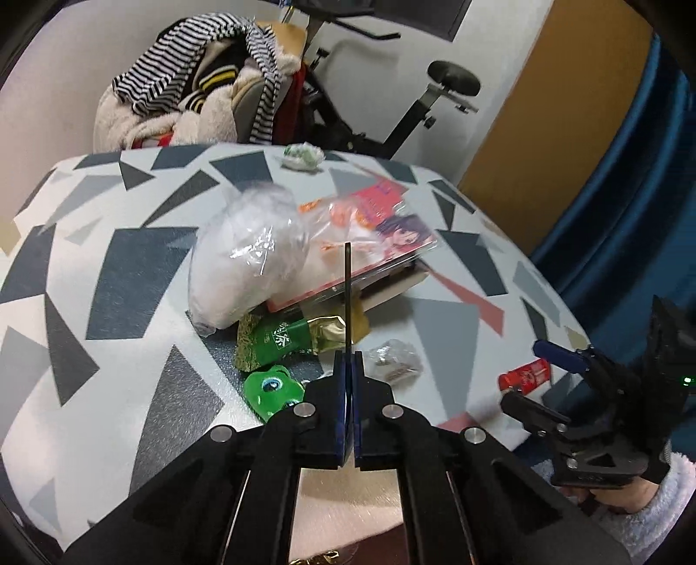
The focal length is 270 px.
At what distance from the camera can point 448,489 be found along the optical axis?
46mm

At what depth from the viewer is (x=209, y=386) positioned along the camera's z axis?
0.166m

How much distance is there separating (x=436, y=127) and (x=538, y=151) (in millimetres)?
665

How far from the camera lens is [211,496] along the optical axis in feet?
0.142

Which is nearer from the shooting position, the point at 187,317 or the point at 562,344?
the point at 187,317

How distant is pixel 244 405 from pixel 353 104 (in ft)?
4.428

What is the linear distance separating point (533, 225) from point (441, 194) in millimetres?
328

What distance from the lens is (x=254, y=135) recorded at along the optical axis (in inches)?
23.00

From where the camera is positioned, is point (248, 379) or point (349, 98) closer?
point (248, 379)

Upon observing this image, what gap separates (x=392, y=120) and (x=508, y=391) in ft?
4.169

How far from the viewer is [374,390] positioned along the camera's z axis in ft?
0.306

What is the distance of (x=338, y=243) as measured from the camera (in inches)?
7.79

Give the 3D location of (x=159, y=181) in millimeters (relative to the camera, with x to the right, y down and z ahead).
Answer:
(-272, -158, 298)

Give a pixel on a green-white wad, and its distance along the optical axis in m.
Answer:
(302,157), 0.392 m

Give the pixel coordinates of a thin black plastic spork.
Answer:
[348,287]

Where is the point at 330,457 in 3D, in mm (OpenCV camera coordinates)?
(-4, 48, 65)

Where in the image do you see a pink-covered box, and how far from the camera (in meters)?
(383, 222), 0.239 meters

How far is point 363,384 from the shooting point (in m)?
0.096

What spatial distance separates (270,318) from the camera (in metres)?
0.198

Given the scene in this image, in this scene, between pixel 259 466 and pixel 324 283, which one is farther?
pixel 324 283
